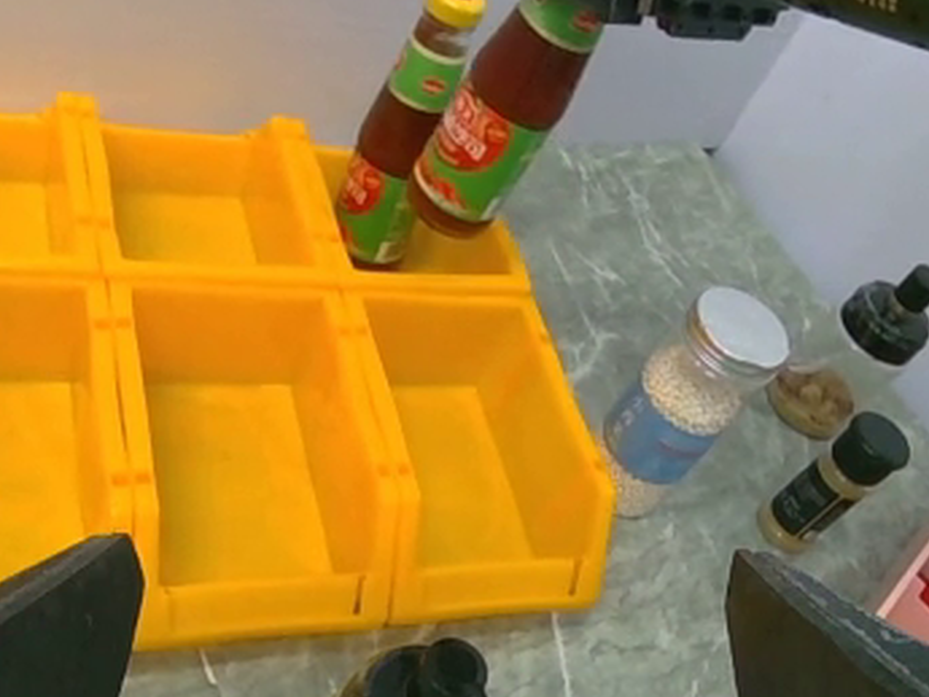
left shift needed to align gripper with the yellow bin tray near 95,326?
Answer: Yep.
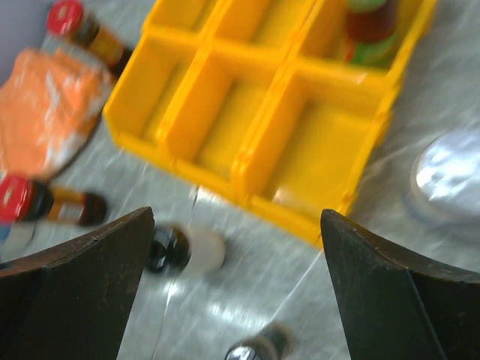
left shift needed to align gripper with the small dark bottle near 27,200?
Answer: Yep.
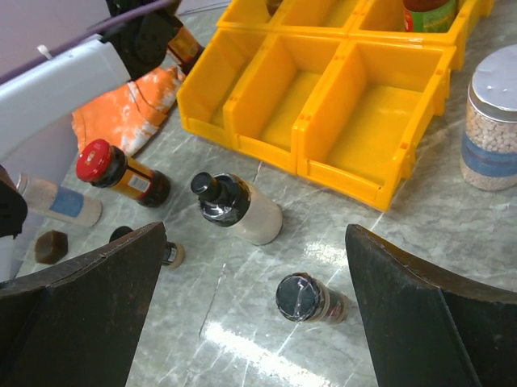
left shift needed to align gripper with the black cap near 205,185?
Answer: Yep.
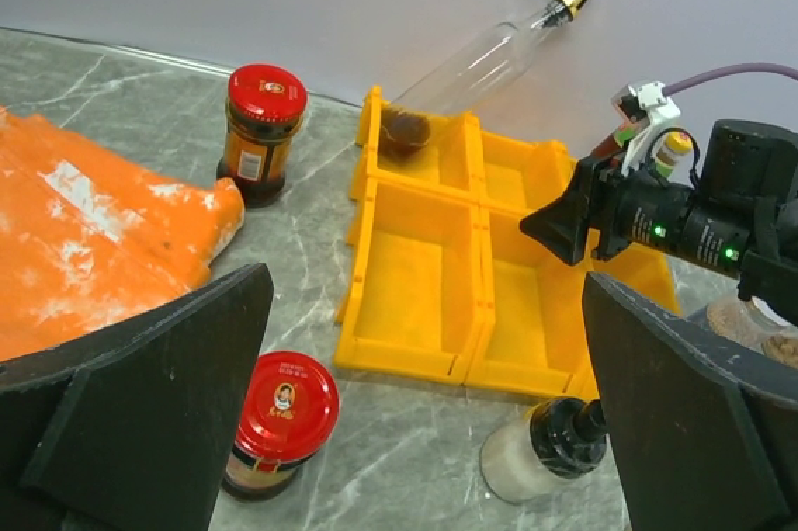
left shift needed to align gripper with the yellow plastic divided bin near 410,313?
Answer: Yep.
